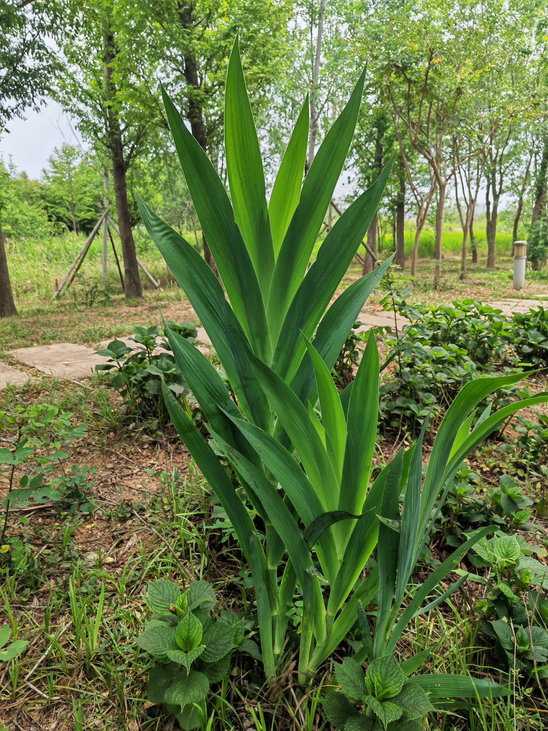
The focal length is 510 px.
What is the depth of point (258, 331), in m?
0.833
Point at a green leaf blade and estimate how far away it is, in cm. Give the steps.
Position in the image: (246, 172)
Edge pixels: (237, 36), (266, 297)
Span in pixels = √((266 - 237)² + (297 - 36)²) = 263 px
True span ≈ 41.7 cm
Depth = focal length · true span / span in pixels = 510 · 41.7 / 263 = 80.9 cm
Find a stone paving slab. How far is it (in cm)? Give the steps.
Position in the image: (61, 360)
Edge pixels: (12, 354), (106, 362)
Span in pixels = √((106 - 12)² + (362 - 354)²) = 94 px
True span ≈ 49.4 cm
Depth = focal length · true span / span in pixels = 510 · 49.4 / 94 = 268.0 cm
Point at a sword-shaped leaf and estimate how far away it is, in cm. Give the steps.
Position in the image: (221, 232)
Edge pixels: (164, 89), (269, 361)
Span in pixels = √((269 - 164)² + (361 - 89)²) = 292 px
True span ≈ 45.8 cm
Depth = focal length · true span / span in pixels = 510 · 45.8 / 292 = 80.0 cm
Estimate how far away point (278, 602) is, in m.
0.892
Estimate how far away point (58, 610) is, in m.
1.080
